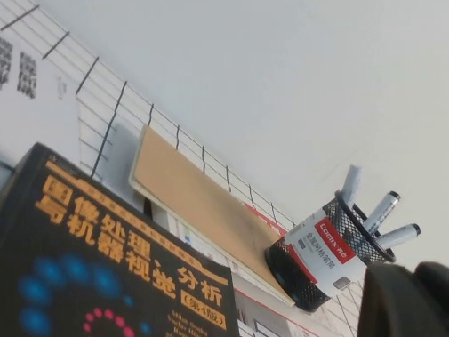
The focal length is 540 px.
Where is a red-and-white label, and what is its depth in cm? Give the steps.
Location: (317, 248)
Endpoints: (300, 224), (346, 285)
Span in pixels = √((346 − 300)² + (285 − 224)²) = 76 px
Physical span ≈ 7.4 cm
Distance from the camera = focal length × physical span ÷ span in pixels = 540 × 7.4 ÷ 76 = 52.6 cm
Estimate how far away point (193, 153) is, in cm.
71.9
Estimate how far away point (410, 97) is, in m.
0.737
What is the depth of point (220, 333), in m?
0.371
